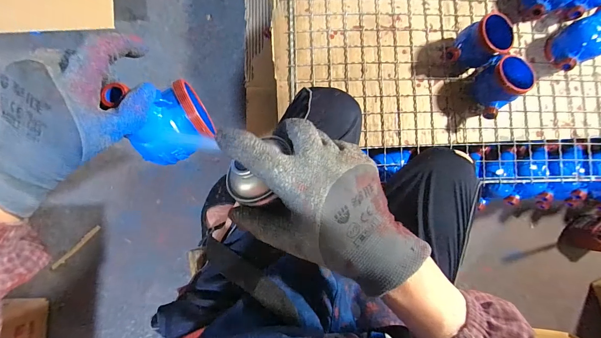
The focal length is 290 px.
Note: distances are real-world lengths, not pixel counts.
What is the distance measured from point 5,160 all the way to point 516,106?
81.8 centimetres

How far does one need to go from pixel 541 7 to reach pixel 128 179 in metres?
0.983

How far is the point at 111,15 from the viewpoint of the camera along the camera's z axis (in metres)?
0.674

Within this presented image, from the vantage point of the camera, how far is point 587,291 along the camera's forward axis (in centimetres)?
81.1

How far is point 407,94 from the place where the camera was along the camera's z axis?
2.013 ft

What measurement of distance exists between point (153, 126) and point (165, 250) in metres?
0.529

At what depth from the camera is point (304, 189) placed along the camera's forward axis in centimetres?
19.9

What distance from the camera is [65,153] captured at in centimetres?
23.4

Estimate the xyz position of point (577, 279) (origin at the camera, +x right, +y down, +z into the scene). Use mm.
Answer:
(769, 305, 816)

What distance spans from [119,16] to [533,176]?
3.444 ft

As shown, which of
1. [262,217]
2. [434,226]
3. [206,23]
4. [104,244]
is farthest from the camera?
[206,23]

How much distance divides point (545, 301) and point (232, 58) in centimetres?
110.3

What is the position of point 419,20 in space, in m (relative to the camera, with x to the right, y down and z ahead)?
(0.257, -0.319, 0.631)

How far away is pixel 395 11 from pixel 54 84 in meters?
0.632

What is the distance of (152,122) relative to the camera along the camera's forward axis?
1.003 feet

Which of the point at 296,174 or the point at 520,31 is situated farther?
the point at 520,31

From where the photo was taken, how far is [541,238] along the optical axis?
820 millimetres

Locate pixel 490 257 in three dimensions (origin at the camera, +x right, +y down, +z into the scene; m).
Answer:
(0.534, 0.249, 0.828)

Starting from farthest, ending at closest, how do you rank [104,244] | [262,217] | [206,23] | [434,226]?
1. [206,23]
2. [104,244]
3. [434,226]
4. [262,217]

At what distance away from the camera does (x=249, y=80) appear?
2.255 ft

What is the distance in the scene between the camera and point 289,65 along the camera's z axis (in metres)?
0.597

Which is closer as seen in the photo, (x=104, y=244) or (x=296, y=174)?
(x=296, y=174)

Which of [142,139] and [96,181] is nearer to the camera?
[142,139]
